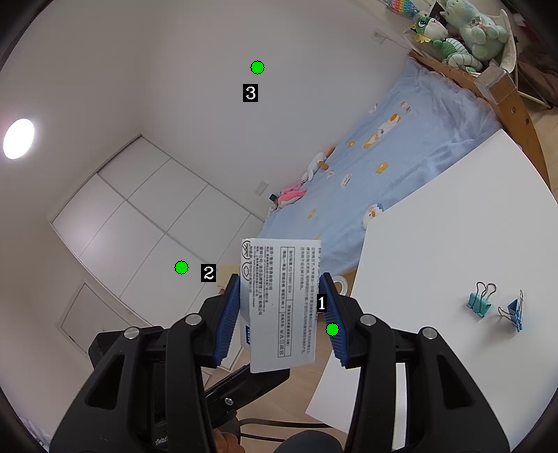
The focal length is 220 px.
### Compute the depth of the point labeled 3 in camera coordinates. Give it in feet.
4.2

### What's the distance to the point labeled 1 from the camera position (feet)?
0.3

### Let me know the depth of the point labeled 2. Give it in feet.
6.6

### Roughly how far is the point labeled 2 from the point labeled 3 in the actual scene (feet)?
6.4

